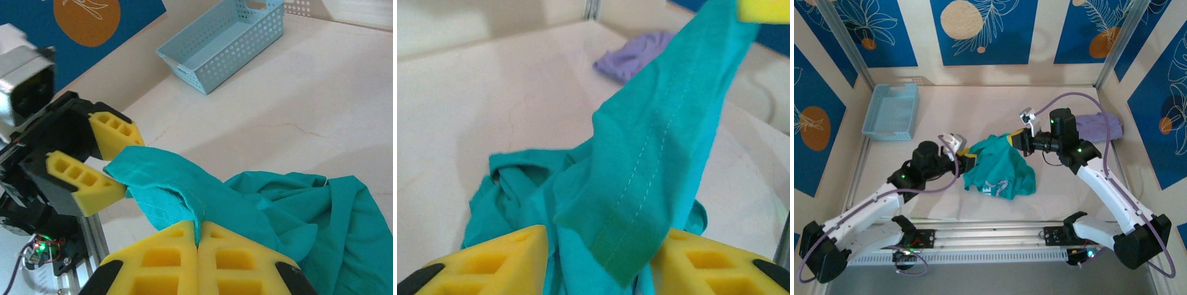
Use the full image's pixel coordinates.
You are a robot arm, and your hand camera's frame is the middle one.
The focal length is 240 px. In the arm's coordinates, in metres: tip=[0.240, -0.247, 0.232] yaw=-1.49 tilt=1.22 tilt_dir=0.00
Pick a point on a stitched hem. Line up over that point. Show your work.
Stitched hem: pixel (655, 166)
Going straight down, the gripper lands at: (597, 237)
Gap right in the image ≈ 0.012 m
Gap up in the image ≈ 0.009 m
Image right, in the arm's axes = (cos(yaw), sin(yaw)) = (cos(-1.49), sin(-1.49)) = (0.081, -0.997)
Image up, in the arm's axes = (-sin(yaw), cos(yaw)) = (0.997, 0.081)
Move = gap right × image right + gap up × image up = 0.012 × (0.081, -0.997) + 0.009 × (0.997, 0.081) = (0.010, -0.011) m
Target = tip + move = (0.240, -0.247) + (0.010, -0.011) = (0.250, -0.258) m
Length of the move = √(0.010² + (-0.011)²) = 0.015 m
Lined up before moving (within 0.02 m)? 0.015 < 0.02, so yes
